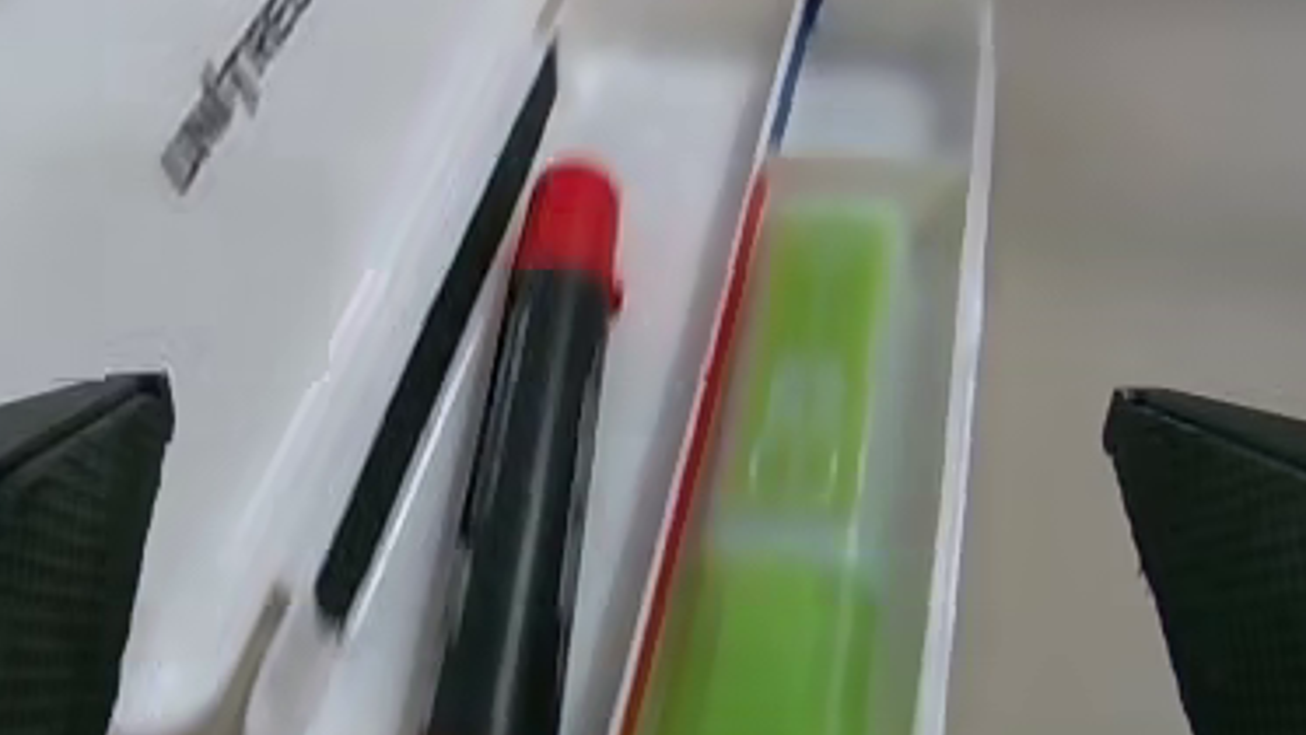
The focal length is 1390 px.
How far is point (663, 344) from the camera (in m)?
0.233
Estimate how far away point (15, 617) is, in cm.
7.3
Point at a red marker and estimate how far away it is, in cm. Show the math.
Location: (523, 498)
Endpoints: (466, 490), (584, 507)
Size in pixels = sqrt((584 - 466)^2 + (507 - 490)^2) = 119 px
Real size ≈ 1.8 cm
Depth = focal length * real size / size in pixels = 1390 * 1.8 / 119 = 21.0 cm
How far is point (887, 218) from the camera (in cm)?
24.0
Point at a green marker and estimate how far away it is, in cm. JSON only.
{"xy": [775, 586], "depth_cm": 18.9}
